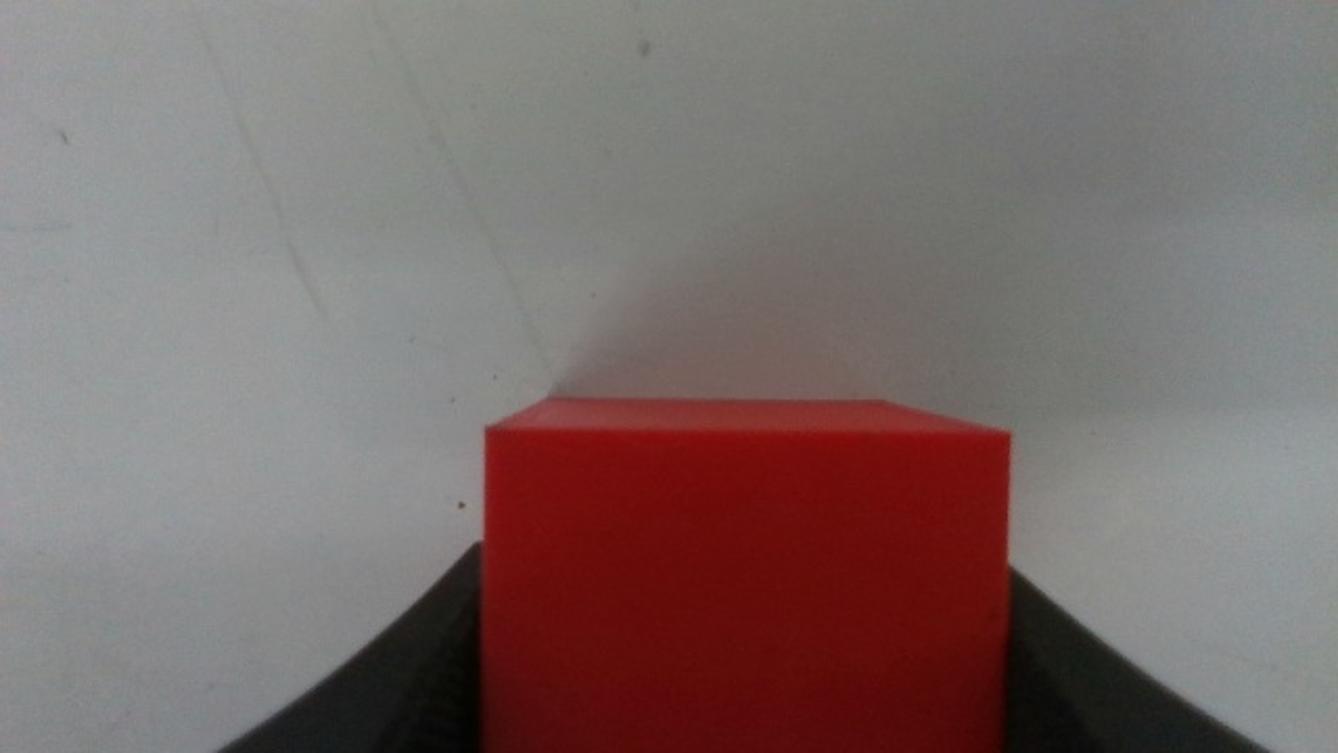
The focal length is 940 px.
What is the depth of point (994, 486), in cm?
9.7
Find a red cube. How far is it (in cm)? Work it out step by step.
Location: (745, 551)
Endpoints: (483, 576), (1006, 576)
Size in the image = 1006 - 483 = 523 px
Physical size: about 5.3 cm
Distance from the camera = focal length * physical size / size in the image = 940 * 5.3 / 523 = 9.5 cm
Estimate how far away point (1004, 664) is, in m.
0.096
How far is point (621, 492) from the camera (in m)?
0.093
